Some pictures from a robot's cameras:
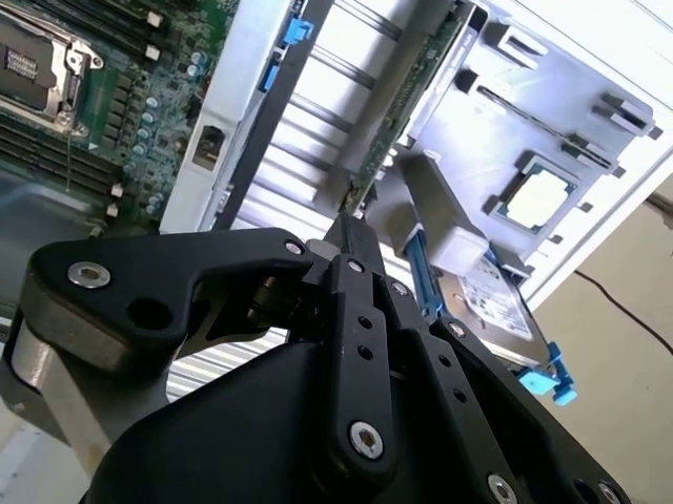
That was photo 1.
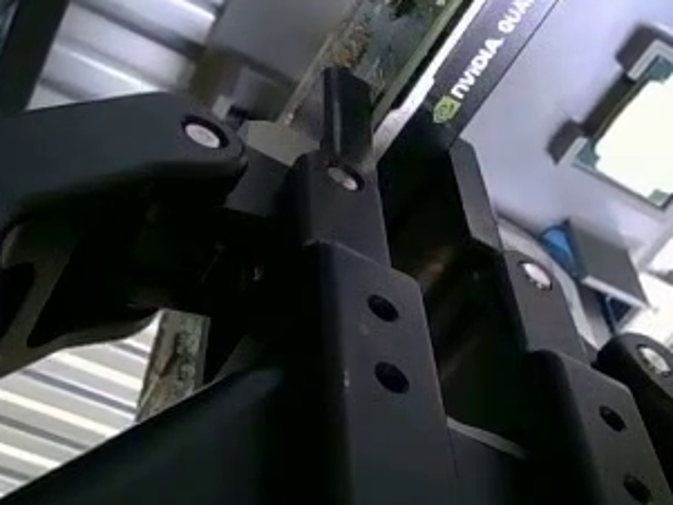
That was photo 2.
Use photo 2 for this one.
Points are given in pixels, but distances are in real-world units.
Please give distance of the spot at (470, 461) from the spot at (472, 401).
2.4 cm
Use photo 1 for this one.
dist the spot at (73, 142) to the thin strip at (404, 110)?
25.9 cm
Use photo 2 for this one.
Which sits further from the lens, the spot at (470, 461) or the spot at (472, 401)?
the spot at (472, 401)
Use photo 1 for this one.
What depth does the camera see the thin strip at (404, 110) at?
27.5 cm
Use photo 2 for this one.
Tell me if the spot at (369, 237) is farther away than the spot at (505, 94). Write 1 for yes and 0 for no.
0
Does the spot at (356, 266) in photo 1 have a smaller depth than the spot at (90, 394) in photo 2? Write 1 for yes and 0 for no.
1
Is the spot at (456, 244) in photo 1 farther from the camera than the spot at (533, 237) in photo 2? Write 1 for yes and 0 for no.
0
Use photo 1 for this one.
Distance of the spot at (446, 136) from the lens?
34.3 cm
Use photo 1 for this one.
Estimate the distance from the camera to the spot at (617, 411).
187.1 cm
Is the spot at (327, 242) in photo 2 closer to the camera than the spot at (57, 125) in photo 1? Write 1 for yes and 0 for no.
1
